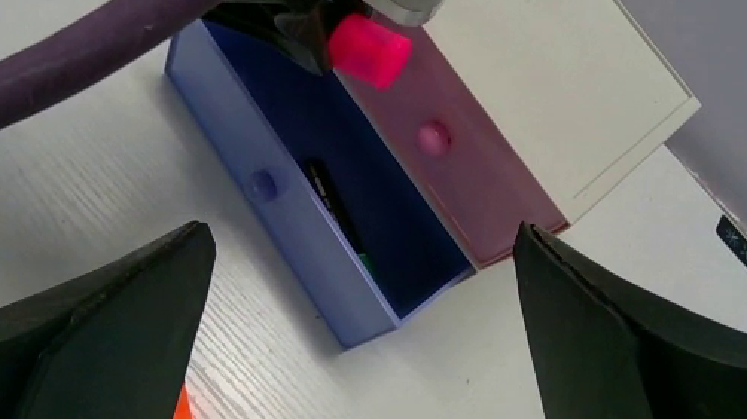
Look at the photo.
Q1. From the wrist camera, does the blue drawer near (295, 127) show up left or right of the gripper? Use a full sentence.
A1. Compared with the jaws, the blue drawer is off to the left.

Q2. Find the depth of the blue drawer. Use a full sentence.
A2. Looking through the camera, the blue drawer is about 16.6 inches away.

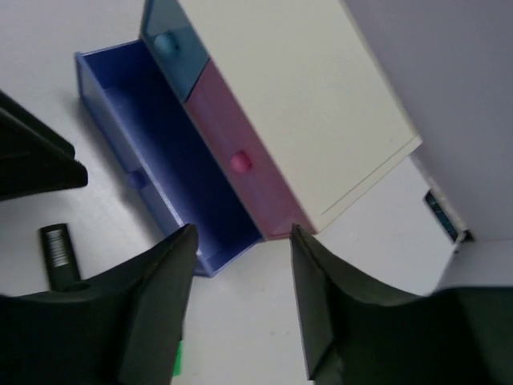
Q3. From the wrist camera, does the blue drawer near (168, 164) show up left or right of the gripper? Use a full sentence.
A3. Compared with the jaws, the blue drawer near (168, 164) is off to the left.

Q4. Find the depth of the pink knob. Use a full sentence.
A4. Looking through the camera, the pink knob is about 10.2 inches away.

